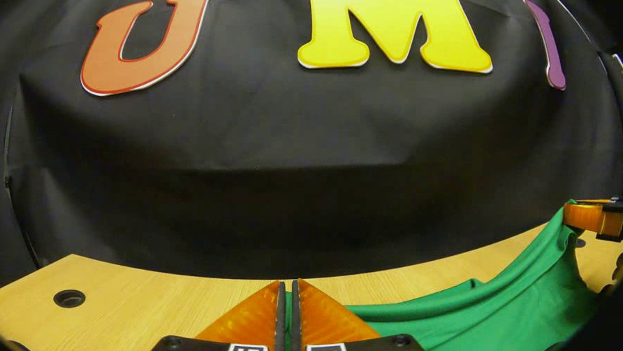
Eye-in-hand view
Prompt: Q: distance between the point at 130,145 and the point at 249,19?
[A] 12 inches [B] 18 inches [C] 26 inches
Response: A

Prompt: From the camera, how far is the point at 302,99?
[A] 6 inches [B] 12 inches
Response: B

Prompt: Find the real distance, not the image one, between the point at 394,99 and the point at 357,108. Roughly is fine.
Response: 2 inches

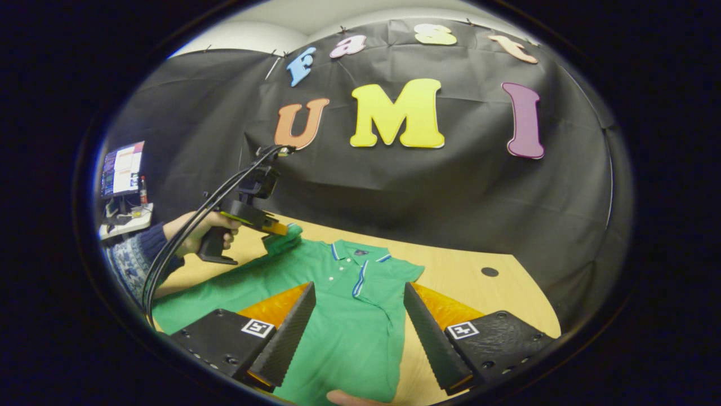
Prompt: Q: distance between the point at 346,151 and the point at 492,114?
[A] 22 inches [B] 7 inches [C] 41 inches [D] 12 inches
Response: A

Prompt: From the camera, how far is the point at 346,151?
[A] 17 inches [B] 26 inches
Response: B

Prompt: Find the real distance, not the image one, between the point at 387,214 and the point at 310,167.
[A] 10 inches [B] 16 inches [C] 26 inches [D] 42 inches
Response: B

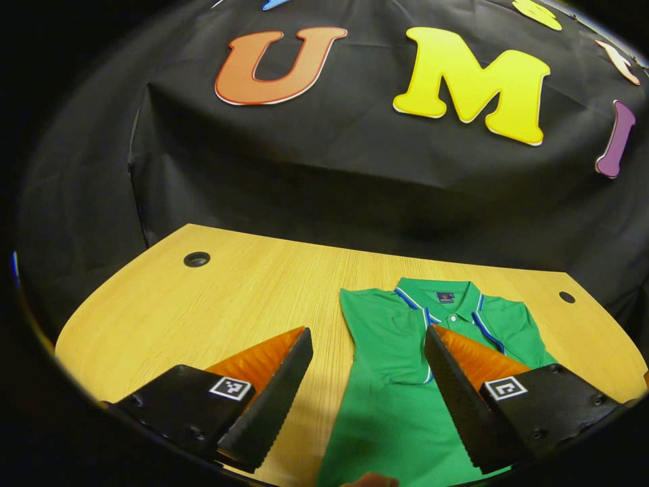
Prompt: Q: distance between the point at 401,138 and the point at 205,153?
[A] 4 inches [B] 18 inches [C] 2 inches [D] 8 inches
Response: B

Prompt: From the camera, how far is the point at 401,138?
[A] 7 inches [B] 14 inches
Response: B

Prompt: Find the real distance, not the image one, between the point at 321,335 and the point at 430,196.
[A] 9 inches [B] 21 inches [C] 6 inches [D] 14 inches
Response: D

